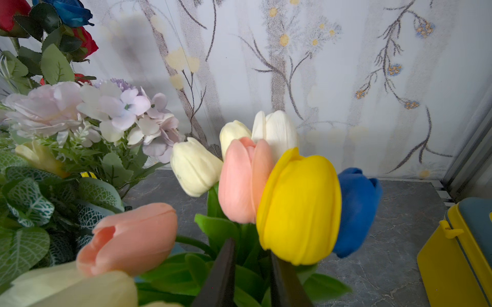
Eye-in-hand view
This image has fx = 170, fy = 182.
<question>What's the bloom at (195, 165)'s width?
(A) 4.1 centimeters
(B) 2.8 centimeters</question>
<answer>(A)</answer>
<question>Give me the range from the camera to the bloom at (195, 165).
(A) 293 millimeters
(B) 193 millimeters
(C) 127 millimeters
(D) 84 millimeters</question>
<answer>(C)</answer>
